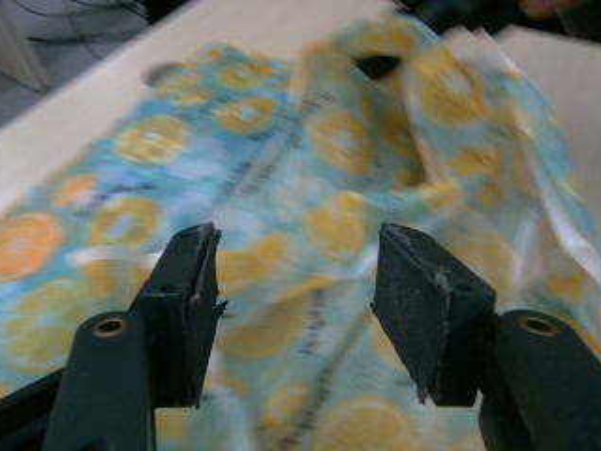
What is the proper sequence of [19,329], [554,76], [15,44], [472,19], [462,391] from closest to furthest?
1. [462,391]
2. [19,329]
3. [472,19]
4. [554,76]
5. [15,44]

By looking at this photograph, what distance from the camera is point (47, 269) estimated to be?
0.214 meters

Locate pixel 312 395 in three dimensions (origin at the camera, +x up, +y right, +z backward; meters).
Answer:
(-0.080, 0.005, -0.193)

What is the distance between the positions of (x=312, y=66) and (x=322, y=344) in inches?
6.44

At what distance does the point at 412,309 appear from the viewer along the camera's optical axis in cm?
8.7

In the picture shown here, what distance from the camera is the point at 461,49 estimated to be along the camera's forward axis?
41.3 centimetres

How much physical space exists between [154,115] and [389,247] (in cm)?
25.8

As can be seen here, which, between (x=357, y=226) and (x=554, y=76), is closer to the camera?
(x=357, y=226)

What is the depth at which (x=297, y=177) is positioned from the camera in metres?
0.239

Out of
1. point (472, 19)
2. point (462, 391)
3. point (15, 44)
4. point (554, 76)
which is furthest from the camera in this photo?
point (15, 44)

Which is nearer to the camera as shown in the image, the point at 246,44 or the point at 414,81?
the point at 414,81

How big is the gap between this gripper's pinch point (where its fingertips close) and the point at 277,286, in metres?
0.085

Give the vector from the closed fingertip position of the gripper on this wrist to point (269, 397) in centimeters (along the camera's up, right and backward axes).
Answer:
(-7.4, -1.5, -7.6)

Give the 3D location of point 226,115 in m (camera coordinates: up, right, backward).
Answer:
(0.082, -0.056, -0.299)

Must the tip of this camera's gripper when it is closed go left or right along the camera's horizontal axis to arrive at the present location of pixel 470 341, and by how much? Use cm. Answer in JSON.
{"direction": "right", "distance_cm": 3.0}

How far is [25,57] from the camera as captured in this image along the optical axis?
1.247m

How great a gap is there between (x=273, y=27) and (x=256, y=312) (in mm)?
400

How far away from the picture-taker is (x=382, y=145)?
0.275 meters

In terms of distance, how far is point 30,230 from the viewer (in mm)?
237

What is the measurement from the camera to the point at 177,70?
0.352 meters

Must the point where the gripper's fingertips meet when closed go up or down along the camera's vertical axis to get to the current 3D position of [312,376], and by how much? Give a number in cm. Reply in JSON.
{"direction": "down", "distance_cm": 6.5}

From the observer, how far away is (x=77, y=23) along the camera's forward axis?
1.503m

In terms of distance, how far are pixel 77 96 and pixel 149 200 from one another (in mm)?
239

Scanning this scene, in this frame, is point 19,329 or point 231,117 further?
point 231,117

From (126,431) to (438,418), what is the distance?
0.187 metres

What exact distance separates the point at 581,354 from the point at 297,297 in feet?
0.463

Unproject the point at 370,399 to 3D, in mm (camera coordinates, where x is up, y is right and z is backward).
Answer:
(-83, 33, -197)
